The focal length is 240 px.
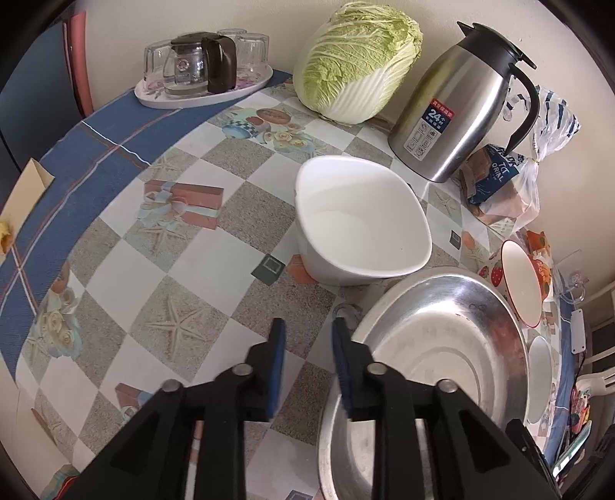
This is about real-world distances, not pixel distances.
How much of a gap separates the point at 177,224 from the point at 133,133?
199 millimetres

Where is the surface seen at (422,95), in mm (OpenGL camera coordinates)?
(161, 235, -236)

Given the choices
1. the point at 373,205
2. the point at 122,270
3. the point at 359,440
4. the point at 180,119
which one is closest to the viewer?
the point at 359,440

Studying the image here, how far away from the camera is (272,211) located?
0.221 metres

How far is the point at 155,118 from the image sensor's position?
249 mm

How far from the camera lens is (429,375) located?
16.1cm

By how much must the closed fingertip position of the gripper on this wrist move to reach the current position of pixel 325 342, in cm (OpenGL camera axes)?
(1.5, -2.8, -5.1)

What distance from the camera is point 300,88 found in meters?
0.268

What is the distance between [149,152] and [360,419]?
324 mm

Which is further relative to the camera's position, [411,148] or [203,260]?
[411,148]

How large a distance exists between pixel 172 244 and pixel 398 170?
11.85 inches

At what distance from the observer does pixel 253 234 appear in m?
0.206

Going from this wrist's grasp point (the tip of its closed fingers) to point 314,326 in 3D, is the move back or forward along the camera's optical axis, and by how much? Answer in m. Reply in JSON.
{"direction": "forward", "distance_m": 0.054}

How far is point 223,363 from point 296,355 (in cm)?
5.6

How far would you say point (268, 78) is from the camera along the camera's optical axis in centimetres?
32.6

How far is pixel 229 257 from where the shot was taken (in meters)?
0.192

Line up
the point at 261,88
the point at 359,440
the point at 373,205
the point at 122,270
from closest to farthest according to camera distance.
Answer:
the point at 359,440 < the point at 122,270 < the point at 373,205 < the point at 261,88

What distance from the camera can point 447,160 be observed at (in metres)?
0.281

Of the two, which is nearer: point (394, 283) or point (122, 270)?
point (122, 270)

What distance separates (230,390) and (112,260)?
0.186 m

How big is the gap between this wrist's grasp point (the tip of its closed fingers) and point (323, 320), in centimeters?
6.1

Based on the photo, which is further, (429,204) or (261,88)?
(261,88)

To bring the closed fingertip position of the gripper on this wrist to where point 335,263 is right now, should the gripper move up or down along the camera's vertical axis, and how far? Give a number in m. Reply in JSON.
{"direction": "up", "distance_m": 0.035}

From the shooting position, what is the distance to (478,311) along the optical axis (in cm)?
17.9

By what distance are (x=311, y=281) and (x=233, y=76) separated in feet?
1.069

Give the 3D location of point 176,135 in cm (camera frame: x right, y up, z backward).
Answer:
(-16.9, 16.7, -23.9)

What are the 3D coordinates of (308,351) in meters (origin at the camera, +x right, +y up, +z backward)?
(0.002, -0.068, -0.175)
